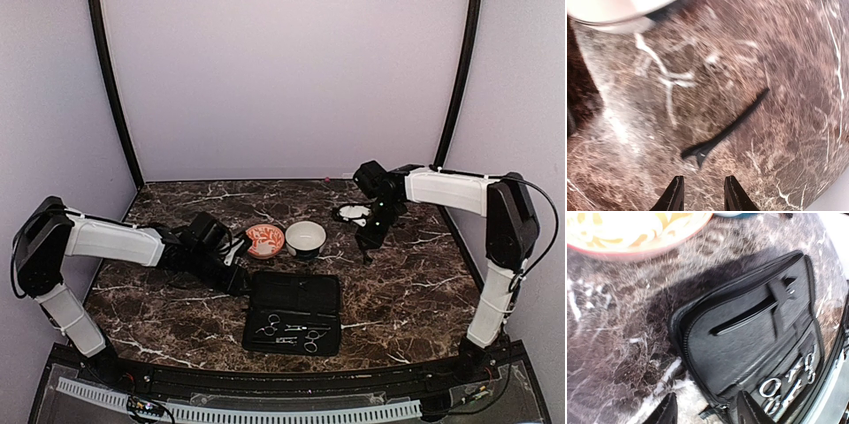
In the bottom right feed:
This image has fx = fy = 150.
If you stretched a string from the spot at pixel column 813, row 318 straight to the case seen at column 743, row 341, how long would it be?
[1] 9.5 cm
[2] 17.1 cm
2
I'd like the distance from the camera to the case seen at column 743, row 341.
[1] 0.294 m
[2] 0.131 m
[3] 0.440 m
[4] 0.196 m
2
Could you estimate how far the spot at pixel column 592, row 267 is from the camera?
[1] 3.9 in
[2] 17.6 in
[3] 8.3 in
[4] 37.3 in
1
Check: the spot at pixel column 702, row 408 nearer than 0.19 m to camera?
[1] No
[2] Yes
2
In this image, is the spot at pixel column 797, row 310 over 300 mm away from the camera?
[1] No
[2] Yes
1
